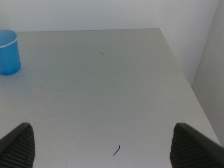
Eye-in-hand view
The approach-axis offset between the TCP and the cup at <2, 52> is three hundred thirty-four millimetres.
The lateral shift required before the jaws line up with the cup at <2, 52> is one hundred eighty-three millimetres left.
